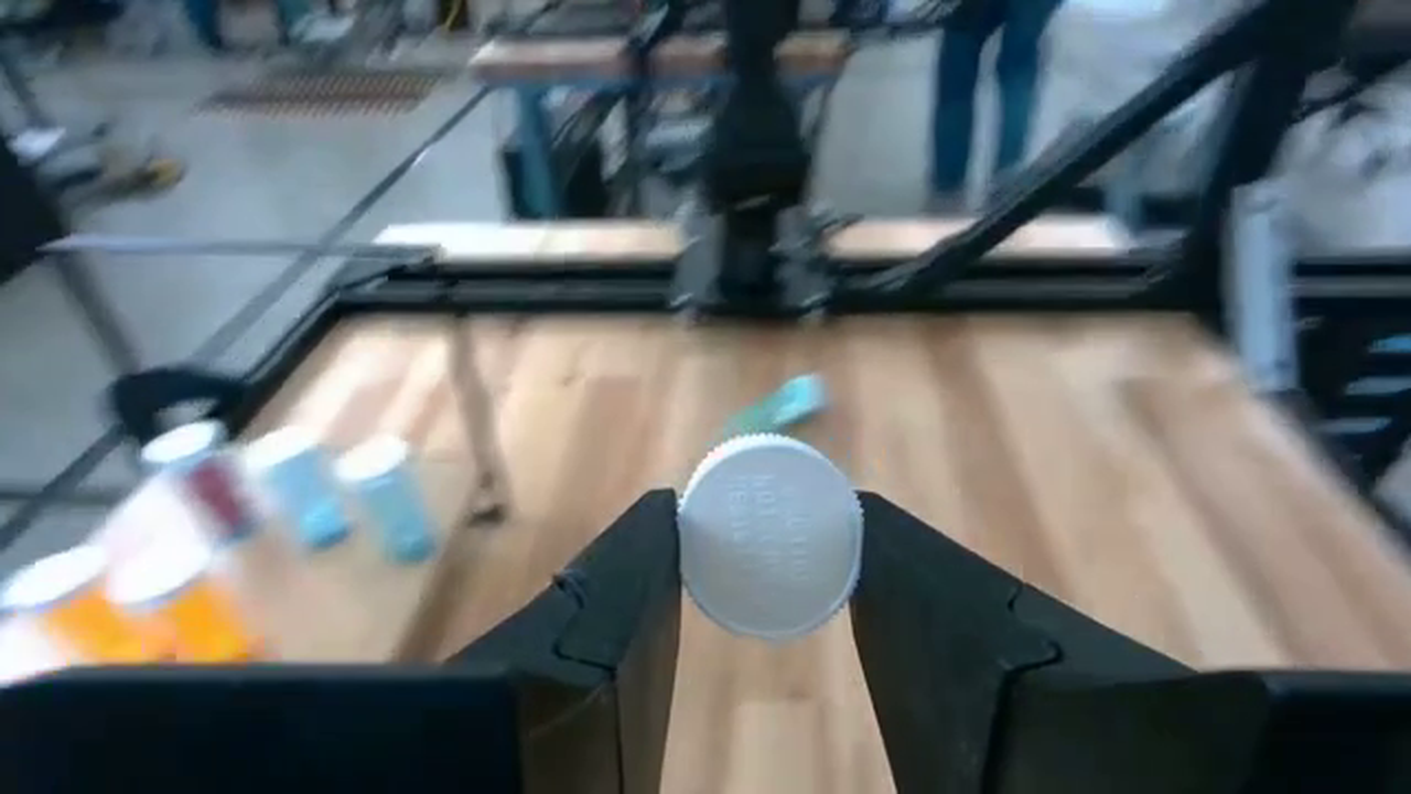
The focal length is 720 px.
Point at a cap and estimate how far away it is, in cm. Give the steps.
Pixel: (772, 510)
Opposite edges: (762, 635), (776, 435)
Apparent size = √((776 - 762)² + (635 - 435)²) = 200 px
True size ≈ 2.7 cm
Distance from the camera = focal length × true size / apparent size = 720 × 2.7 / 200 = 9.7 cm
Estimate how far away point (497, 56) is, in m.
1.450
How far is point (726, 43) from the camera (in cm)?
47.4
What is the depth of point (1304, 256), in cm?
60.1
